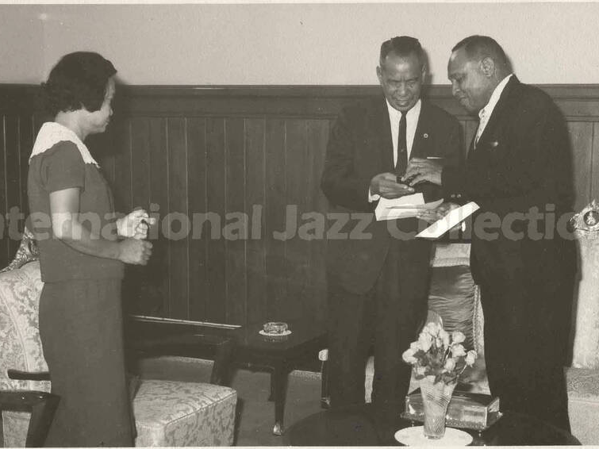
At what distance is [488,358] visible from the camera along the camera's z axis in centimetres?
312

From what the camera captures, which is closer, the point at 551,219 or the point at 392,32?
the point at 551,219

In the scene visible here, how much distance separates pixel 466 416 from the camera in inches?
99.9

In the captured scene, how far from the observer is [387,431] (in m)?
2.53

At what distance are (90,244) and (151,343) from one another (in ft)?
2.58

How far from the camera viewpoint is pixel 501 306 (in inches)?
120

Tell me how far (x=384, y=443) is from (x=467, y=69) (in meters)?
1.49

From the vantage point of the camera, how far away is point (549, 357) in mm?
3002

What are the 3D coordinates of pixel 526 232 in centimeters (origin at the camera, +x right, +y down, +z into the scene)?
(84, 3, 299)

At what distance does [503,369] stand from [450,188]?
2.33 feet

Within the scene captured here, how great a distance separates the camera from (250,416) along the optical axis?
412 cm

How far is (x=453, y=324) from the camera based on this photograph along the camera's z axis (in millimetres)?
3795

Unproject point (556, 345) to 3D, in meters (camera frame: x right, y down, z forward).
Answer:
(0.96, 0.45, 3.01)

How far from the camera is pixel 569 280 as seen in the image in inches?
119

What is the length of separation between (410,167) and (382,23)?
1.56 m

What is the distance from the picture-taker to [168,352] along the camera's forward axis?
3.10 metres

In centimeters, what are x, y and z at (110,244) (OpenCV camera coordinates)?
(-59, 6, 252)

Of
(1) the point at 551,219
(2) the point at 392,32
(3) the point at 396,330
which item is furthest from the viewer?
(2) the point at 392,32

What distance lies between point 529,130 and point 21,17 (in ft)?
11.1

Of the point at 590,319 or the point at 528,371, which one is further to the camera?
the point at 590,319

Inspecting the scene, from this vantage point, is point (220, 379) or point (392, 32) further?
point (392, 32)

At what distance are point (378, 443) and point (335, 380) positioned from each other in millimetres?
1031

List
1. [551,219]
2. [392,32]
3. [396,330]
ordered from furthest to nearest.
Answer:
1. [392,32]
2. [396,330]
3. [551,219]
